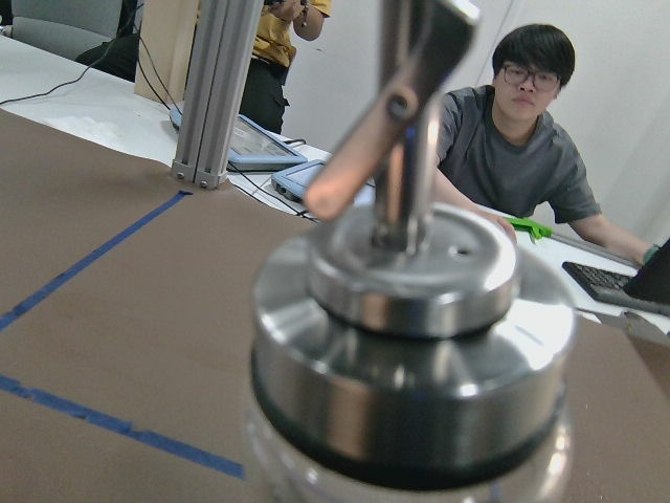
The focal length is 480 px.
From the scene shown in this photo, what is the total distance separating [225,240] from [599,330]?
49.5 centimetres

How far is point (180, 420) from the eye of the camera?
0.330 m

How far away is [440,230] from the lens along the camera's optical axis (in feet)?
0.549

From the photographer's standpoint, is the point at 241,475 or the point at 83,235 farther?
the point at 83,235

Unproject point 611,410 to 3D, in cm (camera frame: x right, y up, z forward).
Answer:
(28.0, -16.3, 49.1)

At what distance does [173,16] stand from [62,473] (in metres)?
1.159

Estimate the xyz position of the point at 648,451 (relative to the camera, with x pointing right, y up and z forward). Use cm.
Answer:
(29.2, -18.8, 45.0)

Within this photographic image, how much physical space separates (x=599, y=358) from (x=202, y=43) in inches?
23.56

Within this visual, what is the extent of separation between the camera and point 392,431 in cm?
13.2

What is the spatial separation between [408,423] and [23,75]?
129.8cm

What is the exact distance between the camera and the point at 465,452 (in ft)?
0.444

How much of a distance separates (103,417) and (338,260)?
0.248m

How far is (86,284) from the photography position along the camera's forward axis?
420 mm

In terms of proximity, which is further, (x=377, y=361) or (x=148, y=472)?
(x=148, y=472)

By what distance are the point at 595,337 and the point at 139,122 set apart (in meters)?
0.975

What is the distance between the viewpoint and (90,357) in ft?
1.158

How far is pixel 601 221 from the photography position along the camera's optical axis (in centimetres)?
135.0

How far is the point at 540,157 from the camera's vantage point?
135.0cm

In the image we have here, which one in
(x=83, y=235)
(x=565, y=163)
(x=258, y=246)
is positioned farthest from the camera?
(x=565, y=163)

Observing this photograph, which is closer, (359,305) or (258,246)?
(359,305)

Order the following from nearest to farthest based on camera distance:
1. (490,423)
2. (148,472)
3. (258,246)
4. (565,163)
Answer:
(490,423), (148,472), (258,246), (565,163)

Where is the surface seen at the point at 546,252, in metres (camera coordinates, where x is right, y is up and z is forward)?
(0.498, -0.005, 1.144)

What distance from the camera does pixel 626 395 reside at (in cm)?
52.2
